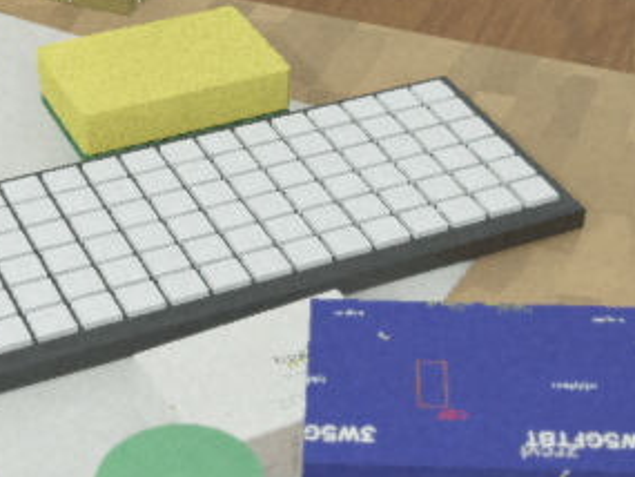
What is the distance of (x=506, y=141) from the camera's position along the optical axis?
784 millimetres

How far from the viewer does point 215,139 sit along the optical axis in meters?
0.776

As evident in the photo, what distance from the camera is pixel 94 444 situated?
629mm

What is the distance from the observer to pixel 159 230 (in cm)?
71.6

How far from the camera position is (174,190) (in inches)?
29.27

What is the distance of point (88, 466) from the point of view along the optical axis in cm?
61.9

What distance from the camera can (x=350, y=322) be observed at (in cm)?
43.0

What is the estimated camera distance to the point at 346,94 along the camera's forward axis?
0.849 meters
